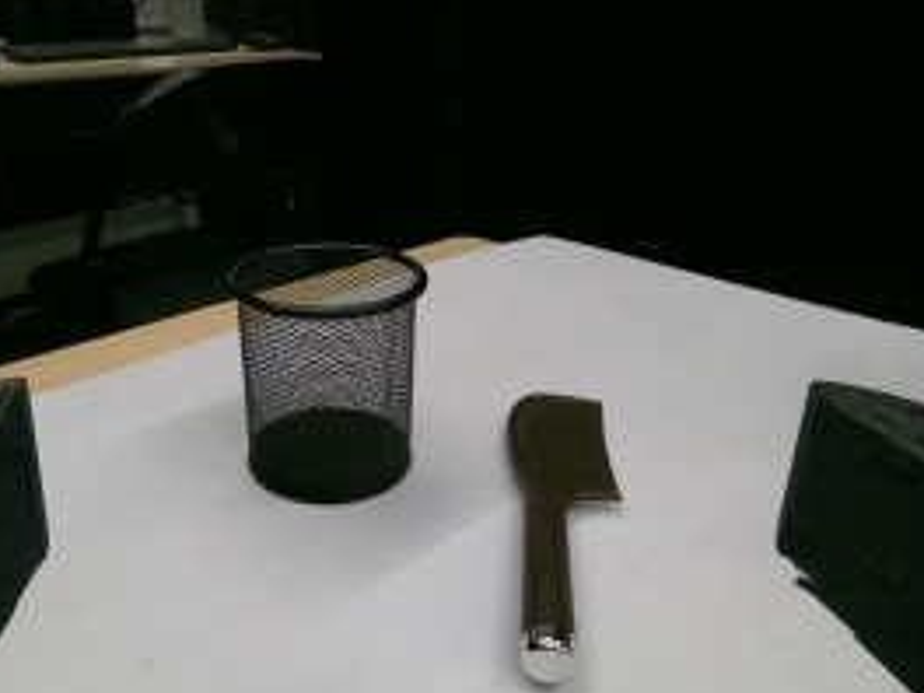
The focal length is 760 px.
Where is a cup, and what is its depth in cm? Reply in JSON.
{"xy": [334, 435], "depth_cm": 34.0}
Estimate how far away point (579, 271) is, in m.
0.646
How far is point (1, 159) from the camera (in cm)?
178.0
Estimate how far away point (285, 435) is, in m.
0.344
